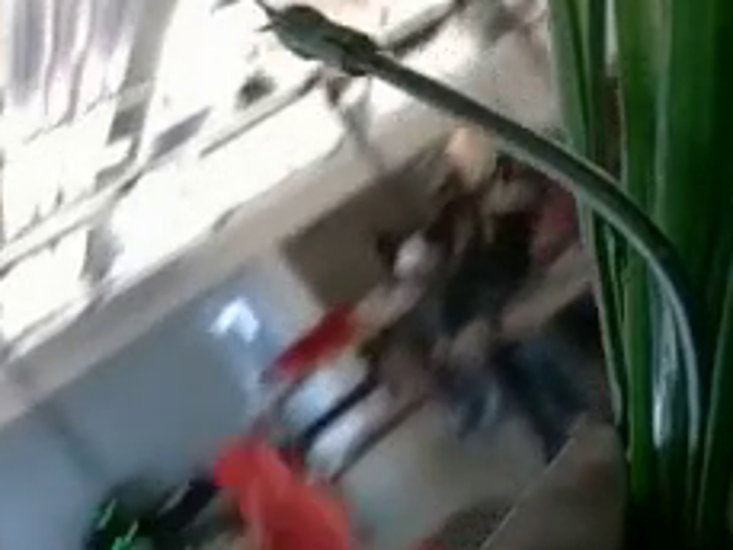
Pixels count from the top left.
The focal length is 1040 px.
[request] Depth to point (52, 497), please. [m] No need to be exact.
[reply] 3.8 m
[request] Find the distance between point (571, 458) and the camera. [m] No need to be exact.
[reply] 0.1 m
[request] How far apart, point to point, are point (491, 235) and point (571, 458), in m? No need to be exact.
[reply] 4.1 m
[request] Work out how far point (52, 497) is from point (81, 295). [m] No need to be exact.
[reply] 0.7 m
[request] Looking at this photo, what's the depth of point (491, 235), in m? No need to be exact.
[reply] 4.1 m
[request] Say the depth of point (148, 180). [m] No need to be exact.
[reply] 4.1 m
[request] Give the depth of point (404, 273) relative to the camera. [m] No need to be exact.
[reply] 4.1 m
